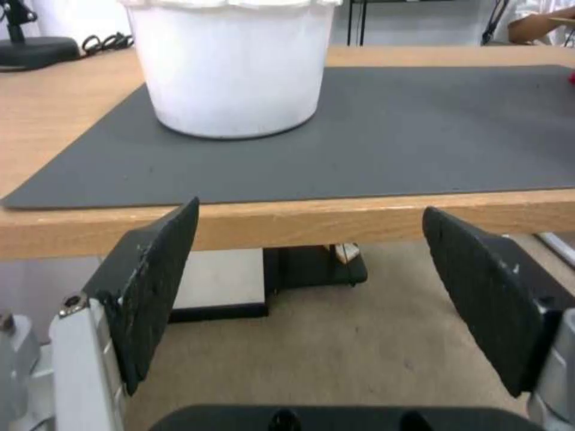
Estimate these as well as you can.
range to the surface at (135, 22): 0.259 m
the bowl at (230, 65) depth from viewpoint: 0.252 m
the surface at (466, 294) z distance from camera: 0.099 m
